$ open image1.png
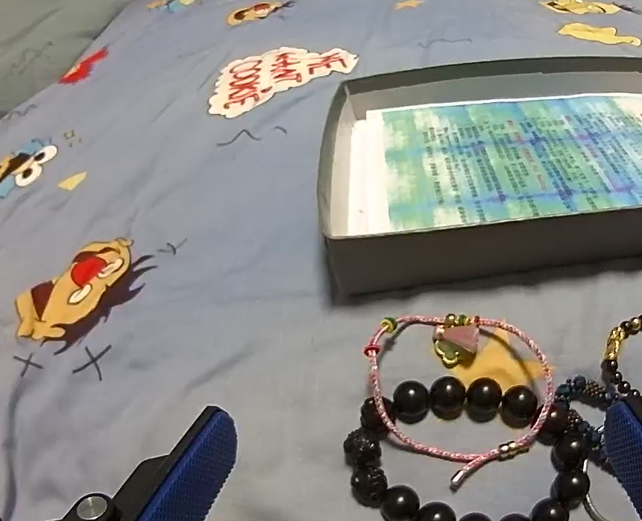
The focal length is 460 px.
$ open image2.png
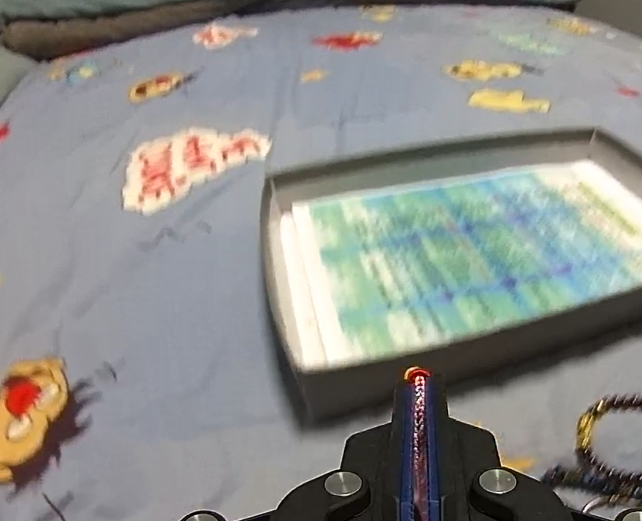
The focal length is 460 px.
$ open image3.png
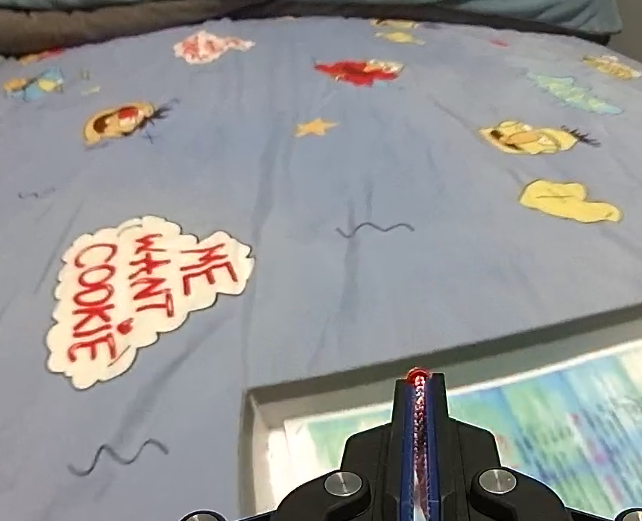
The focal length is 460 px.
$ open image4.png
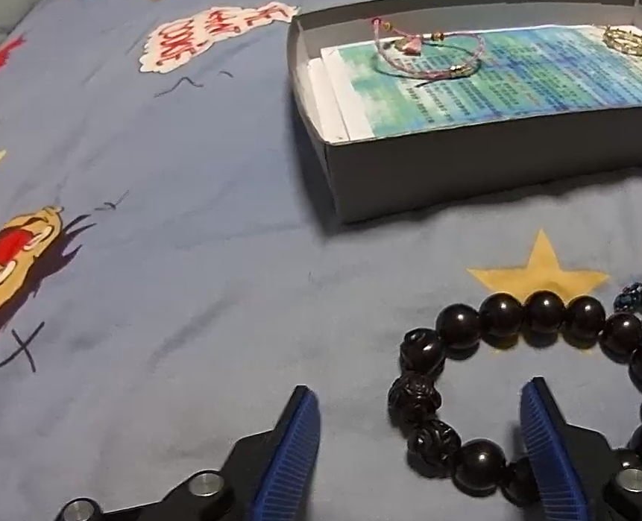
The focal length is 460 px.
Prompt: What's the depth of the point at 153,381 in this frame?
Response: 13.7 centimetres

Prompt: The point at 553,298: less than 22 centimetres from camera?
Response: Yes

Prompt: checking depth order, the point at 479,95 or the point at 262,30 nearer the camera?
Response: The point at 479,95

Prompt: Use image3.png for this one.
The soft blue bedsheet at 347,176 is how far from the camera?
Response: 40.3 centimetres

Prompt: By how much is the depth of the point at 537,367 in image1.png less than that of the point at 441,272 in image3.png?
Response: 12.8 centimetres

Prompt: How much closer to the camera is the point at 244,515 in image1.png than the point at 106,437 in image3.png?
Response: 5.3 centimetres

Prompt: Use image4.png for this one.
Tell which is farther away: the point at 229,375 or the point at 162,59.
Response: The point at 162,59

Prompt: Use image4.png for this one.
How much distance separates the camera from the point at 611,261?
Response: 14.7 centimetres

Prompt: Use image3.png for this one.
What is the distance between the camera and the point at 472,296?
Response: 28.6 centimetres

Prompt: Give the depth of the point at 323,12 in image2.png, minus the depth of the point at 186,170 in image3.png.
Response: 60.0 centimetres

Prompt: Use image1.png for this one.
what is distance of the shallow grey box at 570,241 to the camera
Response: 18.6 centimetres

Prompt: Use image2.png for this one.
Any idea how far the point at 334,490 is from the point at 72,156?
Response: 53.2 centimetres

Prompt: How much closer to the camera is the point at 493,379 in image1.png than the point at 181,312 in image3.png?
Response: 10.5 centimetres

